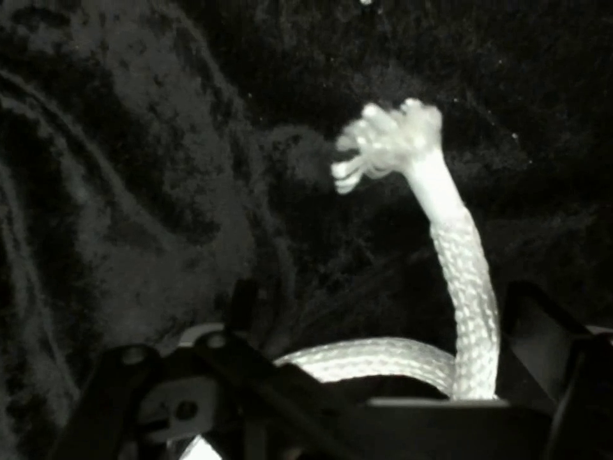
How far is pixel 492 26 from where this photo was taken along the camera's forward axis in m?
0.172

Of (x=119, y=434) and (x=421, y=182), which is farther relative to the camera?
(x=421, y=182)

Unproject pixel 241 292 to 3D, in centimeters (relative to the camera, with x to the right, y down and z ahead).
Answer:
(-2.0, 1.9, 14.4)

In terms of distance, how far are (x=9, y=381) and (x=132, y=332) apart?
0.176ft

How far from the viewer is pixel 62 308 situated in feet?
0.590

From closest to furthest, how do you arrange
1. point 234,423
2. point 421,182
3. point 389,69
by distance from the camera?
point 234,423, point 421,182, point 389,69

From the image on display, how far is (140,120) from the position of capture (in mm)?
179

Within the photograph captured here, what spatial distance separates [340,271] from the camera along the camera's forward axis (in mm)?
181

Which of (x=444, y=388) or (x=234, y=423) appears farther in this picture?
(x=444, y=388)

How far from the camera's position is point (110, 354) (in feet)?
0.345

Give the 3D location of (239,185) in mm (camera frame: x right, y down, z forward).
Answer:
(-26, -17, 179)

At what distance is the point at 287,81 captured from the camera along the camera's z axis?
176mm

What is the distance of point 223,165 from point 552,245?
127mm

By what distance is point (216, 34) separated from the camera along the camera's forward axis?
175 millimetres

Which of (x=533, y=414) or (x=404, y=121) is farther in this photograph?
(x=404, y=121)

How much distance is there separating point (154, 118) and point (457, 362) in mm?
143

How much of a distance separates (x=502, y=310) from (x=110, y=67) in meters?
0.175

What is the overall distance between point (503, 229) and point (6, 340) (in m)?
0.199

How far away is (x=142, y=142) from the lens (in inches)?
7.06

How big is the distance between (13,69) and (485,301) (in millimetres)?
192

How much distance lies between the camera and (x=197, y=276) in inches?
7.21

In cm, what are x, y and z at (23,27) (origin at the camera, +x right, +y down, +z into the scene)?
(-10.9, -7.8, 17.8)

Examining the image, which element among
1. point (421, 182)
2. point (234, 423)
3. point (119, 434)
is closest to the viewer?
point (119, 434)
